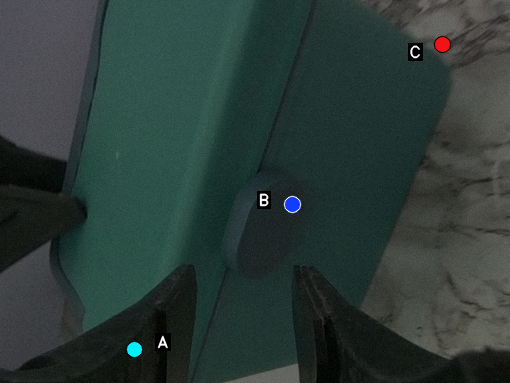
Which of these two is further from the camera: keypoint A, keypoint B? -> Keypoint B
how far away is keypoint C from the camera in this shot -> 268 mm
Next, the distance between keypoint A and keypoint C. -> 257 mm
